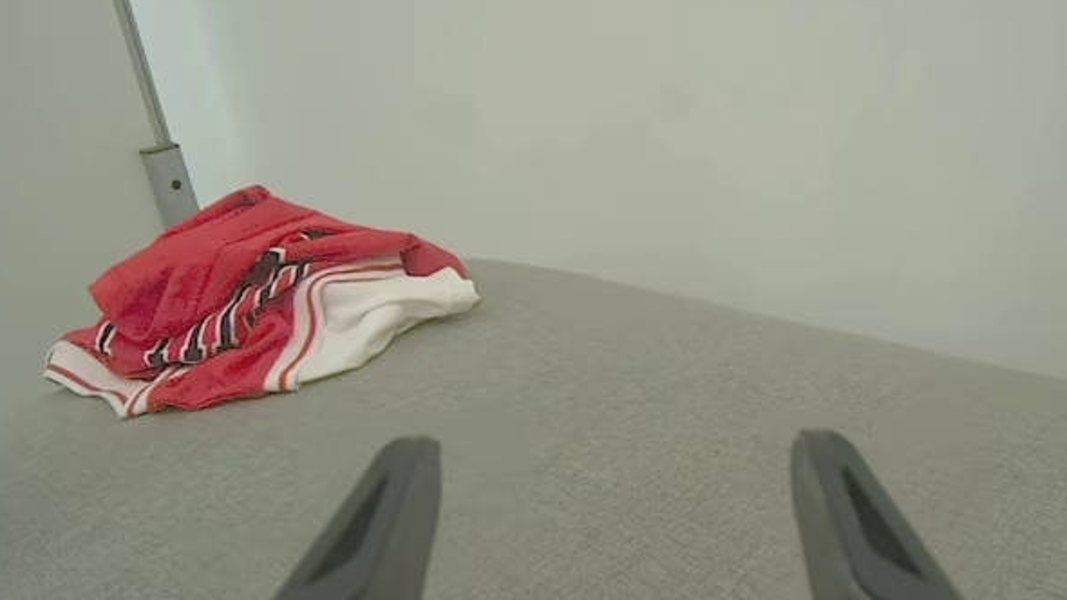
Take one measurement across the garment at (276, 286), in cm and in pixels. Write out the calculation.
Real size ≈ 22.1 cm
Edge pixels: (45, 369), (414, 237)
Size in the image = √((414 - 45)² + (369 - 237)²) = 392 px
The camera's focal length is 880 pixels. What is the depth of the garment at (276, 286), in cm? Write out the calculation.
Depth = focal length · real size / size in the image = 880 · 22.1 / 392 = 49.6 cm
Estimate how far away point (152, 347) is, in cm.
46.4
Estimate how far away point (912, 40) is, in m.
0.53
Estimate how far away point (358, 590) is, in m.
0.08
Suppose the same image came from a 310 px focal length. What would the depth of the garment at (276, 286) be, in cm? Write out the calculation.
Depth = focal length · real size / size in the image = 310 · 22.1 / 392 = 17.5 cm
